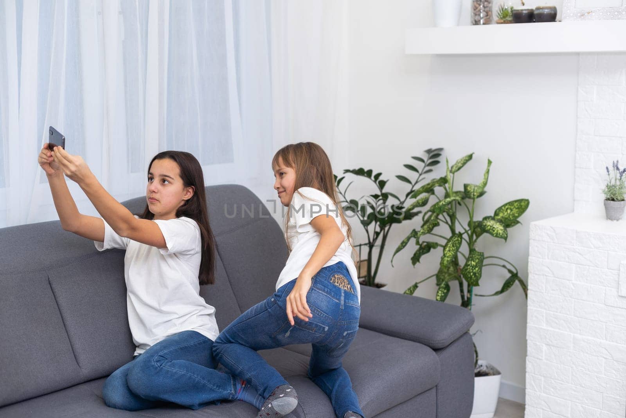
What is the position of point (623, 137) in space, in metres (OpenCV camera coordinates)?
(1.21, -0.28, 2.52)

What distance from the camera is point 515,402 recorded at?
9.49ft

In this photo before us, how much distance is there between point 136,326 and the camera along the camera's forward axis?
1.99 meters

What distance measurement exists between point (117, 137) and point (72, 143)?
0.55 feet

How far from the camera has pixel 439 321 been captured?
2.31 m

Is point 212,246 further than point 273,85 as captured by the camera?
No

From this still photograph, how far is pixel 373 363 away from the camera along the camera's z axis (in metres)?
2.09

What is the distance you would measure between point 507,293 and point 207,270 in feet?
4.82

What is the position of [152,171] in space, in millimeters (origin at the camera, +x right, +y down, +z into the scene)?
(-503, -118, 2027)

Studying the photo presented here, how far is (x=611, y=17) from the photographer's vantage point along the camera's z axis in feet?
7.87

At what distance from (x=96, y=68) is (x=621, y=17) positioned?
1.90 metres

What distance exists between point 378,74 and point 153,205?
167 centimetres

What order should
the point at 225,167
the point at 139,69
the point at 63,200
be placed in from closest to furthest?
the point at 63,200 → the point at 139,69 → the point at 225,167

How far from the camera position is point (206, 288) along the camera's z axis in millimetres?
2236

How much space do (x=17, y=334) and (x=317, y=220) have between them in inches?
35.2

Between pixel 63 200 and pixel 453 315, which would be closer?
pixel 63 200

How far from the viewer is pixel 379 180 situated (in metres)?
3.08

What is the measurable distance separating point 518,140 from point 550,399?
108cm

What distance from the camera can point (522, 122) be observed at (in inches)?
110

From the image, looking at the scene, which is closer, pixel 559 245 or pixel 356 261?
pixel 559 245

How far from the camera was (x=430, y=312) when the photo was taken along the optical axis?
7.80ft

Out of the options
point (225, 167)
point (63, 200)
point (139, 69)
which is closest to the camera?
point (63, 200)

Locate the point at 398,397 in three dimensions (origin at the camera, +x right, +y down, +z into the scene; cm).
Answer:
(27, 60, 206)
